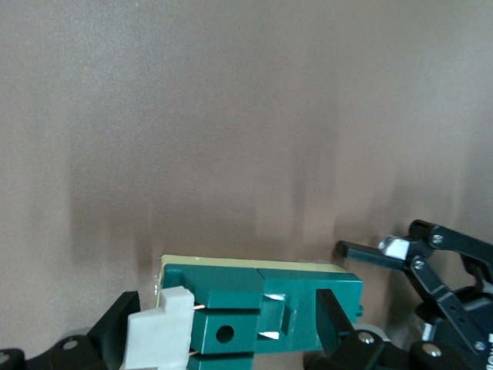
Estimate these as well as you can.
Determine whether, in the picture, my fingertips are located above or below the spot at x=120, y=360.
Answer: above
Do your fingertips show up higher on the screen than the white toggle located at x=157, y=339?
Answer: yes
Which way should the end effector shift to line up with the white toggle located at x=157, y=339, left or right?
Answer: left
